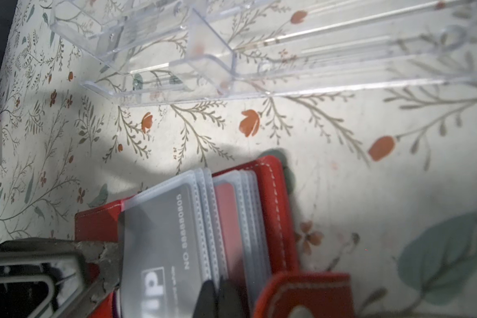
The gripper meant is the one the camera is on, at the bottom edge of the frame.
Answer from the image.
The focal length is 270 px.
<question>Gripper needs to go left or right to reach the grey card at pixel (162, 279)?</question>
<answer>left</answer>
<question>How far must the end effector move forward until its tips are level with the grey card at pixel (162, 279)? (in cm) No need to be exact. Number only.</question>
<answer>1</answer>
